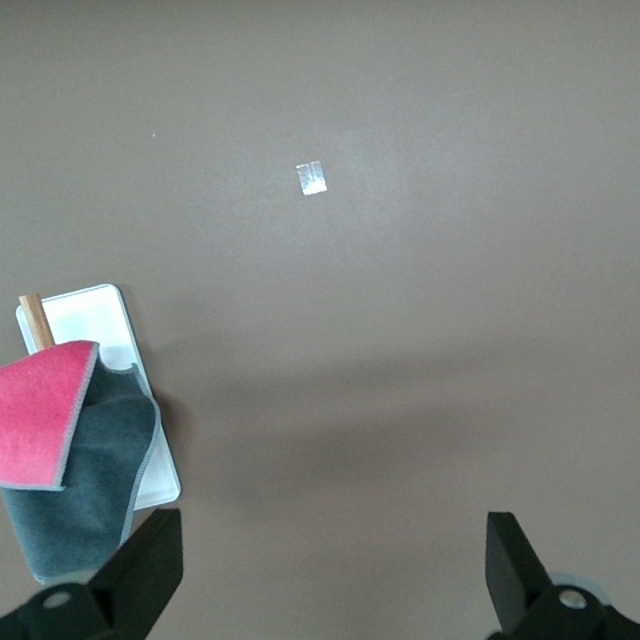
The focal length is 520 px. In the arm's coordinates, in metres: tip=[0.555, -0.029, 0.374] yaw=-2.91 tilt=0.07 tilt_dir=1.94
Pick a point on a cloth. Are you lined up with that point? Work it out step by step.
Cloth: pixel (70, 527)
Spot straight below the gripper: (356, 328)
Offset right in the picture: about -0.247 m
Offset up in the picture: about -0.144 m
Picture right, in the arm's axes = (cos(yaw), sin(yaw)) = (cos(-2.91), sin(-2.91)) = (-0.973, -0.230)
Picture up, in the arm's axes = (-sin(yaw), cos(yaw)) = (0.230, -0.973)
Move = offset right * picture right + offset up * picture up = -0.247 * (-0.973, -0.230) + (-0.144) * (0.230, -0.973) = (0.207, 0.197) m
New position = tip + move = (0.555, -0.029) + (0.207, 0.197) = (0.762, 0.168) m
Distance to move = sqrt(0.207^2 + 0.197^2) = 0.286 m
Lined up (within 0.02 m)? 0.286 >= 0.02, so no
